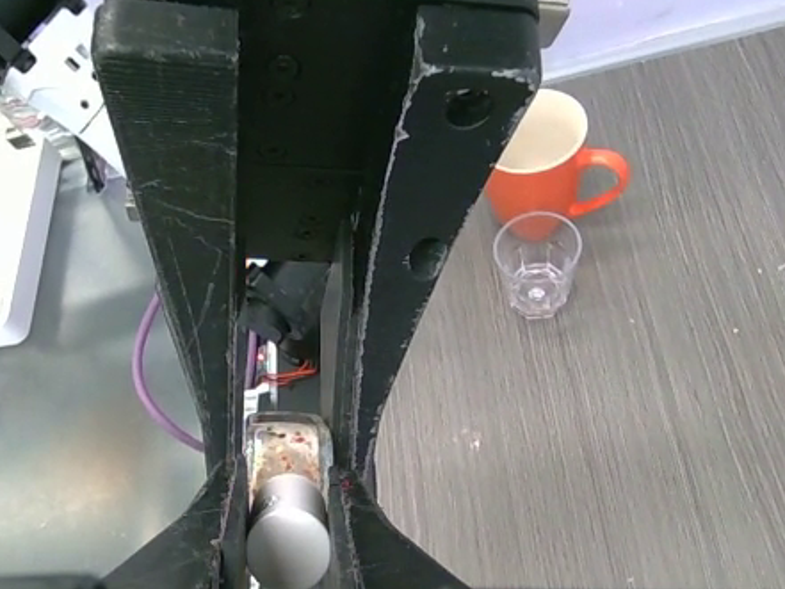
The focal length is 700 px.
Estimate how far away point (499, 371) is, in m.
0.568
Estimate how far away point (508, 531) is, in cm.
51.7
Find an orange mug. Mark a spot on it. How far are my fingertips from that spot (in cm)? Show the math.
Where the fingertips would meet: at (295, 480), depth ≈ 14.9 cm
Orange mug: at (545, 157), depth ≈ 55.5 cm
Forward = object depth − fingertip depth = 55.5 − 14.9 = 40.6 cm
Right of the fingertips ≈ 19.2 cm
Down from the fingertips ≈ -20.9 cm
Straight-line distance = √(forward² + right² + down²) = √(40.6² + 19.2² + (-20.9)²) = 49.5 cm
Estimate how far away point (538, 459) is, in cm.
53.0
